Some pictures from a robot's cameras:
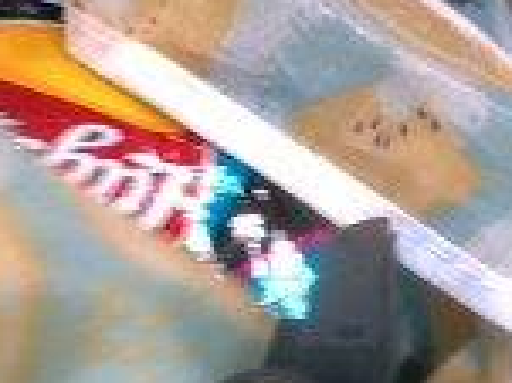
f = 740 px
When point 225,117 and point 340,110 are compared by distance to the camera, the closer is point 225,117.
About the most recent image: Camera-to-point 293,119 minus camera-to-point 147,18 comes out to 21 mm.
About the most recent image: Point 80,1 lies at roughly 120 mm from the camera.
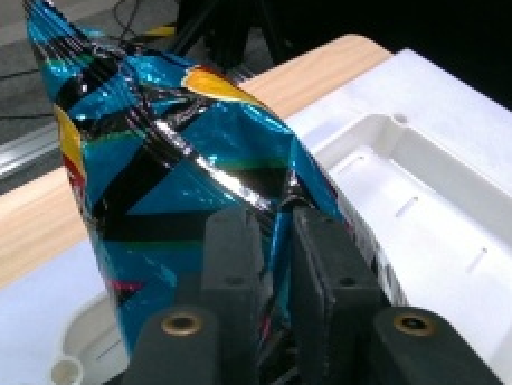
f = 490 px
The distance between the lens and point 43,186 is 337 mm.
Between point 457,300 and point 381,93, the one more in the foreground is point 457,300.
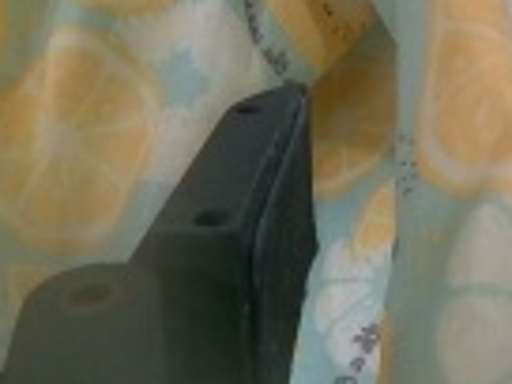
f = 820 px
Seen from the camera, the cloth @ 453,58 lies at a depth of 130 mm.
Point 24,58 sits 205 mm from the camera.
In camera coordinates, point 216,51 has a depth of 200 mm.
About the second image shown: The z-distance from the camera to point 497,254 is 380 mm.
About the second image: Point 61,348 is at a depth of 219 mm.
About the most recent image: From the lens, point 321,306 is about 203 mm away.
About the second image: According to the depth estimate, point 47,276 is 277 mm from the camera.
